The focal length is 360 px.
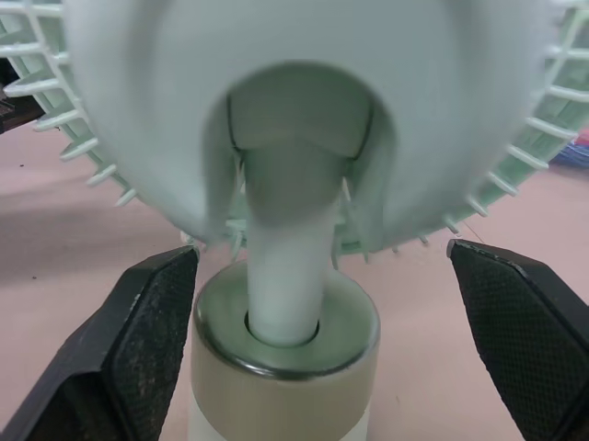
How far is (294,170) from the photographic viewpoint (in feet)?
0.221

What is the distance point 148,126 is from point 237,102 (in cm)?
1.4

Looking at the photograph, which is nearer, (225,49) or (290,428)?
(225,49)

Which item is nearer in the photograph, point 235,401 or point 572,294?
point 572,294

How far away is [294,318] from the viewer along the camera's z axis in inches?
3.86

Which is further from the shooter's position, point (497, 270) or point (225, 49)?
point (497, 270)

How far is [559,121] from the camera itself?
0.081 meters

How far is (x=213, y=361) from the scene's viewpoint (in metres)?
0.102

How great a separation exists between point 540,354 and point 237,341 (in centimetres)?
7.3

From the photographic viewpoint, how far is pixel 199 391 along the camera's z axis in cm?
11.3

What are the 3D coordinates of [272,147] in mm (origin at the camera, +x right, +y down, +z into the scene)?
(-4, -13, 64)

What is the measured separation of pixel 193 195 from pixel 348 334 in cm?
6.8

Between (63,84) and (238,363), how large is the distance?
0.078m

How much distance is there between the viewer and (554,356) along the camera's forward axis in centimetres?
6.2

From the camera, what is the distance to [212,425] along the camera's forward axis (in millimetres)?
112

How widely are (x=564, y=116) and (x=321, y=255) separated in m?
0.063

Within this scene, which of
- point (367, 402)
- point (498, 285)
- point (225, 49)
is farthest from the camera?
point (367, 402)

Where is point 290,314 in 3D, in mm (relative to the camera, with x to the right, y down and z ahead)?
(-2, 25, 97)

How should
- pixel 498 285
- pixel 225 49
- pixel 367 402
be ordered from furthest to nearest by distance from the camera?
pixel 367 402 → pixel 498 285 → pixel 225 49

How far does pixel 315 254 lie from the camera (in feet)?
0.281

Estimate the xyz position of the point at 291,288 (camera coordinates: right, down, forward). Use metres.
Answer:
(-0.001, 0.017, 0.091)

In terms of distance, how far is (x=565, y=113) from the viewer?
0.079 metres

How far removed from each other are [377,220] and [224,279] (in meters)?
0.067
